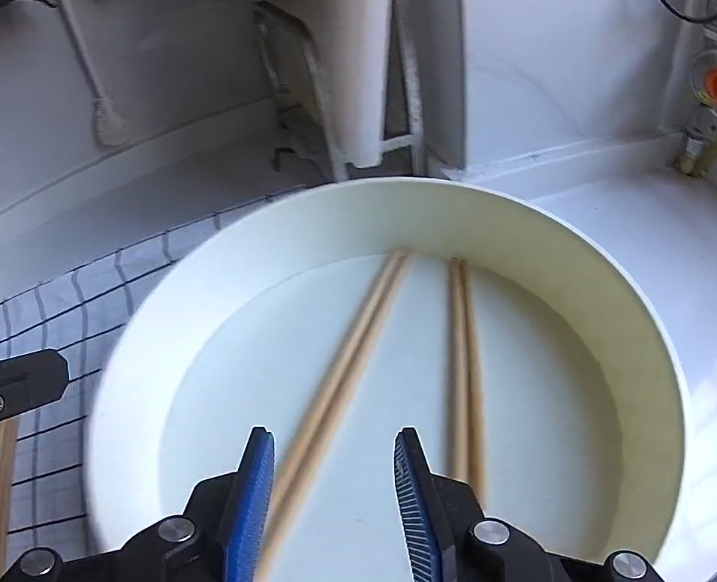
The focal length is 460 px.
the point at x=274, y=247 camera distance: 11.8 inches.
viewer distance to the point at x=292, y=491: 8.4 inches.
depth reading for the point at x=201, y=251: 10.4 inches.
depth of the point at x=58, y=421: 11.2 inches.
